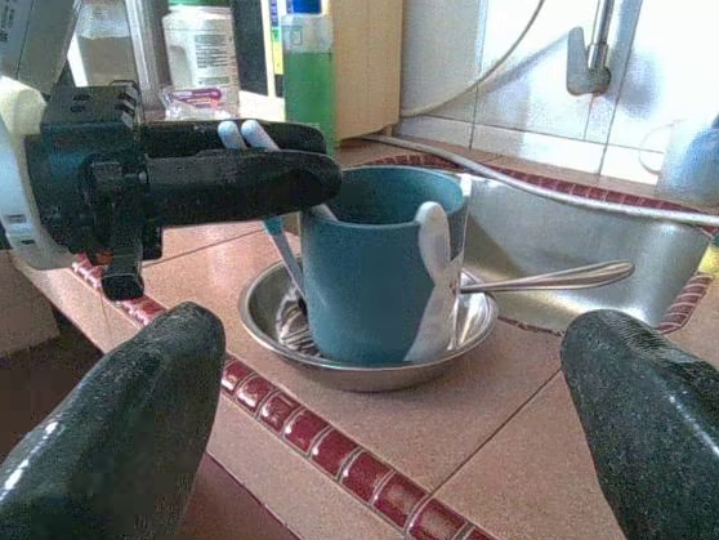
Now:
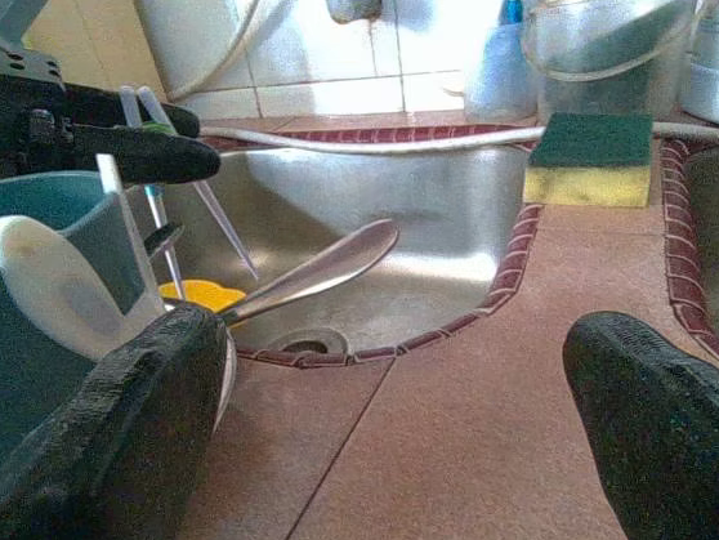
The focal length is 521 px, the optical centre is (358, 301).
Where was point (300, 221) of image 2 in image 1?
[481, 239]
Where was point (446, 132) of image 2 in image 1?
[636, 200]
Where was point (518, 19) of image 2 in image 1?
out of view
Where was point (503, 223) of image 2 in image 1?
[661, 288]
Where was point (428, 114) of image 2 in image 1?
[619, 181]
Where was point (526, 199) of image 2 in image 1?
[701, 269]
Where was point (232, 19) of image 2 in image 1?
[476, 67]
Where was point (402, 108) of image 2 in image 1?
[598, 171]
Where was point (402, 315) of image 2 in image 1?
hidden
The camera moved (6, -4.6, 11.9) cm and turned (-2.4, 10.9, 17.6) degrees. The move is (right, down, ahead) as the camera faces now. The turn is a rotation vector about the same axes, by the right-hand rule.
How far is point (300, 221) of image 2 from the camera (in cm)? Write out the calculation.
Same point in image 1: (481, 239)
Lens distortion: small
Corrected for the turn = (481, 239) rotated by (2.4, -10.9, -17.6) degrees = (354, 200)
Disparity in x = 354 − 300 = 54 px
Pixels from centre = 354 − 358 = -4 px
Depth = (focal length × move right − pixels from centre × move ahead) / disparity = (521 × 6 − (-4) × 11.9) / 54 = (3126 − (-47.6)) / 54 = 3173.6 / 54 = 58.8 cm
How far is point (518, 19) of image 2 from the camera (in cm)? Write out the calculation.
Same point in image 1: out of view, so can't triangulate
Estimated depth ≈ 41.7 cm
